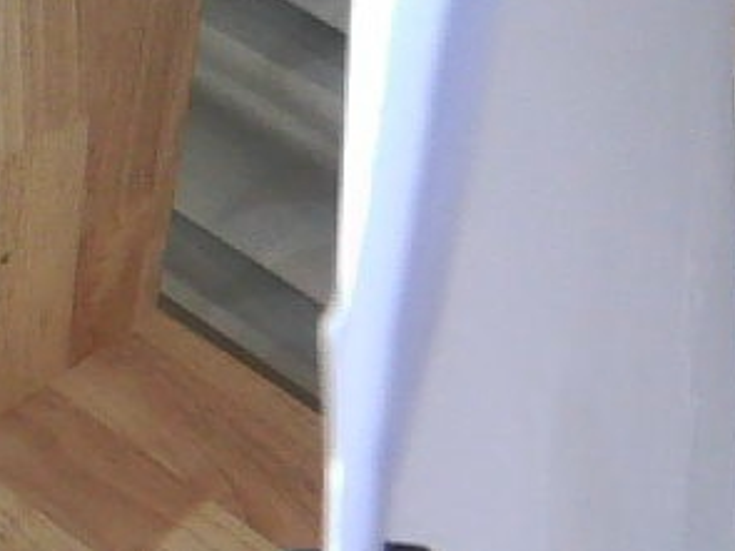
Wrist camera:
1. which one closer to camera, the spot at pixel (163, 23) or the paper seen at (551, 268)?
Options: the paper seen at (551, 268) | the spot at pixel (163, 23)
the paper seen at (551, 268)
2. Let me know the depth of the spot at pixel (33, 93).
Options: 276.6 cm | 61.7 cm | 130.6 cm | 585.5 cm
61.7 cm
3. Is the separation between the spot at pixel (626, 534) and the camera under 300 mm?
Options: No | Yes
Yes
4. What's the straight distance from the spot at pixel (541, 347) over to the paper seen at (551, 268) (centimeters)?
1.0 cm
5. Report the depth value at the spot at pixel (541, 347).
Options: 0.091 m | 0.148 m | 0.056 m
0.148 m
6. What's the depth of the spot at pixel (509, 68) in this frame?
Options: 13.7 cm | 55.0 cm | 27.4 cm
13.7 cm
